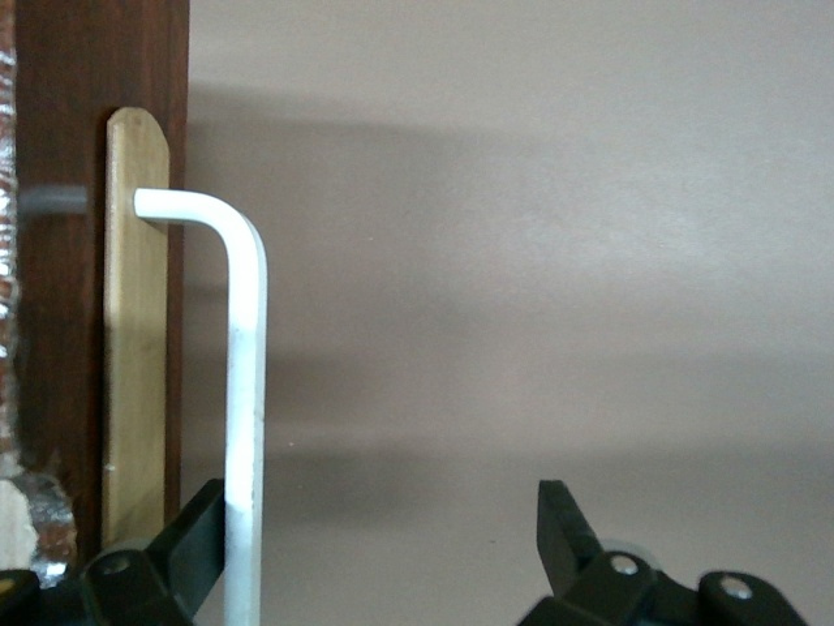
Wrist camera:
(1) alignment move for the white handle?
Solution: left 6.1 centimetres; up 9.5 centimetres
